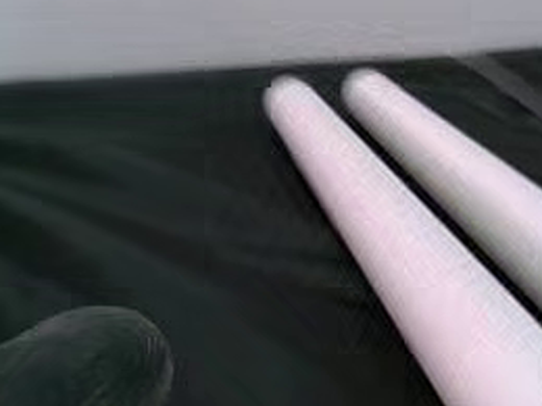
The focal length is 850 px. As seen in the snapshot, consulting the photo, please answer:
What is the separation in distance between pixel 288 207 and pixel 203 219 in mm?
41

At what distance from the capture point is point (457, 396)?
223 mm

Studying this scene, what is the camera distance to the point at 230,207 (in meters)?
0.390

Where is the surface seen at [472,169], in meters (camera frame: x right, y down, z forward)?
(0.085, -0.014, 0.350)

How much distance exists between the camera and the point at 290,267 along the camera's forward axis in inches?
13.59

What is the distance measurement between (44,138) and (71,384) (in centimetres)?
37.5

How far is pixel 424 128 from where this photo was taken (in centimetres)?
39.4

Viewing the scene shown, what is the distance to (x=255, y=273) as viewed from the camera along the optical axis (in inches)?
13.44

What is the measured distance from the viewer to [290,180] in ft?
1.367

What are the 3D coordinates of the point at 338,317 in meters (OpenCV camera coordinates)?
(0.026, 0.043, 0.314)

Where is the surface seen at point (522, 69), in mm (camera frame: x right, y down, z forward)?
(153, -81, 502)

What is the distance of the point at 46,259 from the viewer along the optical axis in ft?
1.158

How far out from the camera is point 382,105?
1.404 feet

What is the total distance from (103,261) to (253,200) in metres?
0.081

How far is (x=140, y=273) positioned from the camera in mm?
342
